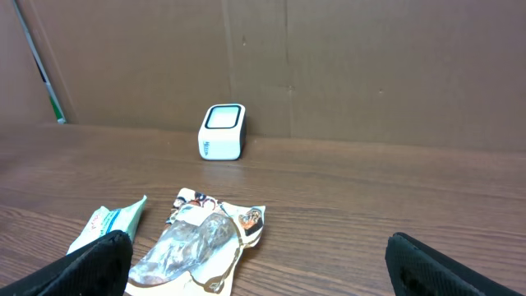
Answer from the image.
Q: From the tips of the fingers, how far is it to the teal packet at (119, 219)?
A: The straight-line distance between the gripper tips and the teal packet at (119, 219) is 0.341 m.
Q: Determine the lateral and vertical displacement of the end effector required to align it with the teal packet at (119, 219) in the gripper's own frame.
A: To line the gripper up with the teal packet at (119, 219) in its own frame, it should move 0.197 m to the left and 0.172 m down.
